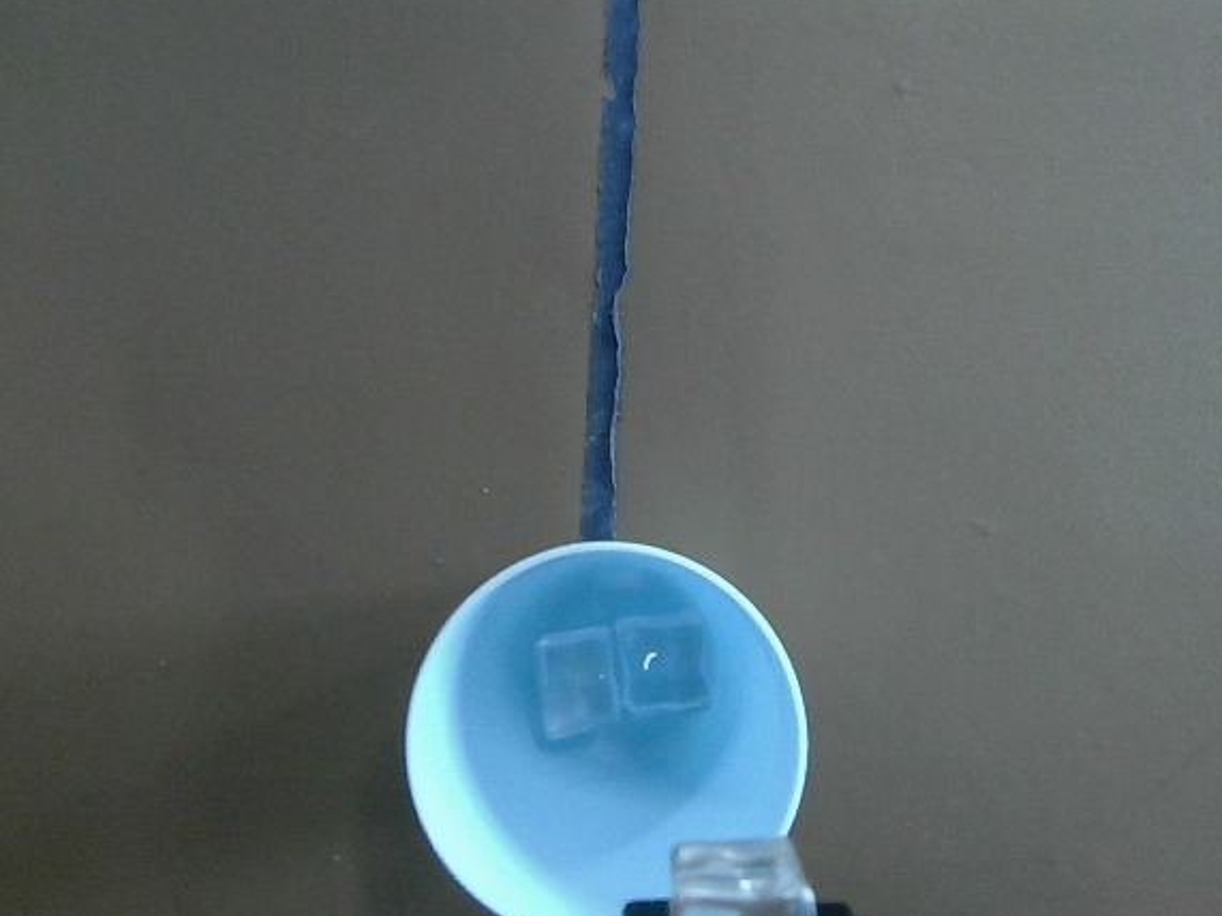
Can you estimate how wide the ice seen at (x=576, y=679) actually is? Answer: Measured across, the ice seen at (x=576, y=679) comes to 0.8 inches.
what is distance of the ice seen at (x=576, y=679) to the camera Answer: The distance from the camera to the ice seen at (x=576, y=679) is 10.0 inches.
